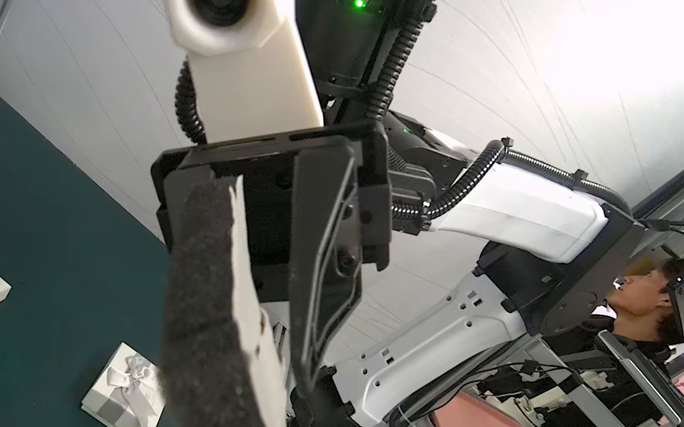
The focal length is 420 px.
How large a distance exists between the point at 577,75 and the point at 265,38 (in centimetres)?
72.0

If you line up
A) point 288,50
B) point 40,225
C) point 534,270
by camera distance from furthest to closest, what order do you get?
1. point 40,225
2. point 534,270
3. point 288,50

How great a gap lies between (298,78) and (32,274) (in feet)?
1.53

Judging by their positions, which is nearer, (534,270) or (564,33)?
(534,270)

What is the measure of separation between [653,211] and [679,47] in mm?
219

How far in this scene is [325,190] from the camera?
141mm

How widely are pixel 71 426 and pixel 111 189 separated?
491 millimetres

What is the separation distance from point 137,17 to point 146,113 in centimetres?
14.3

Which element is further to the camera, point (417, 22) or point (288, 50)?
point (417, 22)

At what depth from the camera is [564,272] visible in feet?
1.43

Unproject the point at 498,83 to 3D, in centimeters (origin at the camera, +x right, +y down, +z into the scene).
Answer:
(22.7, -18.3, 73.3)

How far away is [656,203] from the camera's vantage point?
0.77m

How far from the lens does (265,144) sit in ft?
0.51

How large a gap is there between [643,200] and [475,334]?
1.560 ft

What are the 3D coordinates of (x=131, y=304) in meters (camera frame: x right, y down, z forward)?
(-0.290, 0.116, 0.523)

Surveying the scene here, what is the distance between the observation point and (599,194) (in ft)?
1.39

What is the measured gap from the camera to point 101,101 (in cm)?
69.6

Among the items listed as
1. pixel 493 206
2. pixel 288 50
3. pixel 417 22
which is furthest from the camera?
pixel 493 206

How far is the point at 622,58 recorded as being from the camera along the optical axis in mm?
732

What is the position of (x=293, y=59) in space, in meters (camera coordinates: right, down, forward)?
(-0.017, -0.046, 0.139)

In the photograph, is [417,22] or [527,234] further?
[527,234]

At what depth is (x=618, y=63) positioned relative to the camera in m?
0.73

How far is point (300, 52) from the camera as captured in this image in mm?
143
